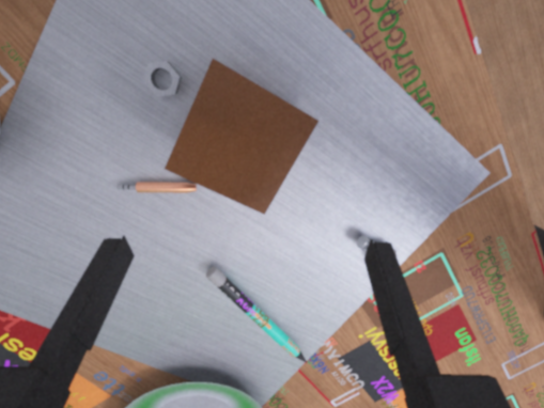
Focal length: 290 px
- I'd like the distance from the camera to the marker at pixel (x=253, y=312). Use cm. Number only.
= 25.9
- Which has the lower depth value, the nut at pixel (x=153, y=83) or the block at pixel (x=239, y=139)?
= block
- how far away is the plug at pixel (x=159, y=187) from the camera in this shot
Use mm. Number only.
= 210
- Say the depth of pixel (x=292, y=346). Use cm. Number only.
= 28.1
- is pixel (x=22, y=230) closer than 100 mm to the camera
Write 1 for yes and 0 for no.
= 0
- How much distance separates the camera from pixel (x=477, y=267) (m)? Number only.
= 0.284
